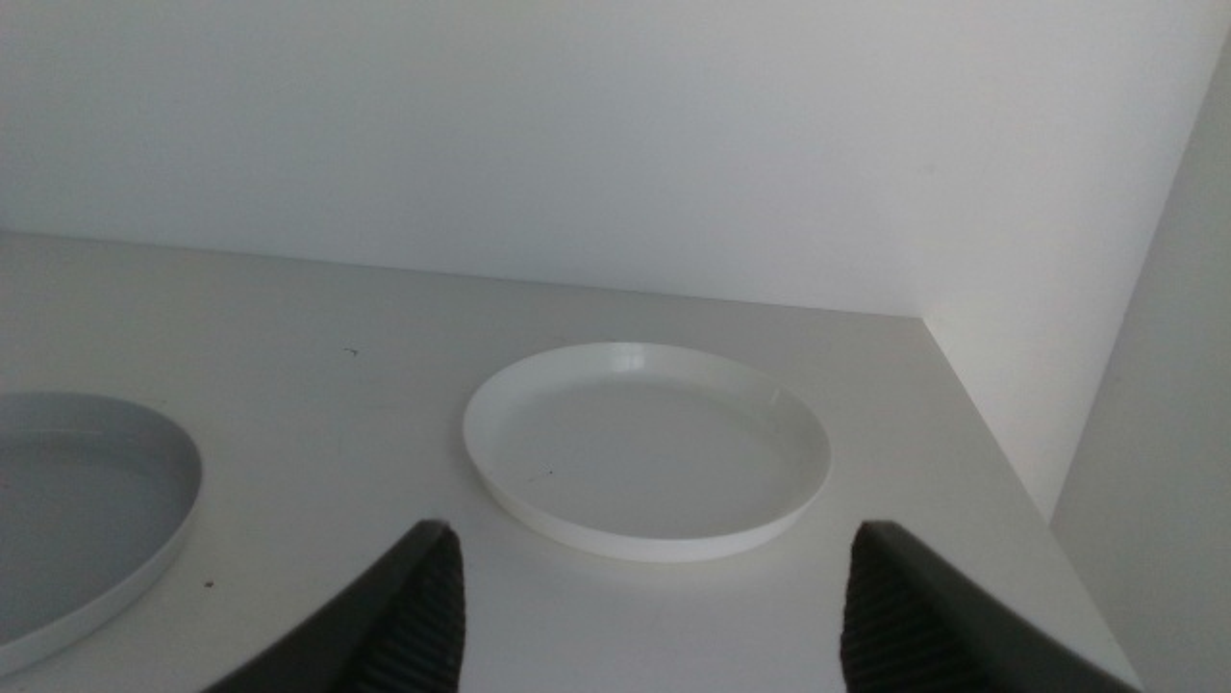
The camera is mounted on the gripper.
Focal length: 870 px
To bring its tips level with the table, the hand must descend 0.162 meters.
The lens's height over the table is 0.241 meters.
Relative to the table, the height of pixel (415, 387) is 0.000 meters.
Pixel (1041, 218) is 0.085 meters above the table.
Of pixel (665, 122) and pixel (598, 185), pixel (665, 122) is higher.
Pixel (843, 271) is 0.033 meters above the table.
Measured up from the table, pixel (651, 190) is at 0.081 meters.
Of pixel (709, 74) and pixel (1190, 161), pixel (709, 74) is higher.
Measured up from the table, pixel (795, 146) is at 0.121 meters.
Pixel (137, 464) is 0.000 meters above the table.
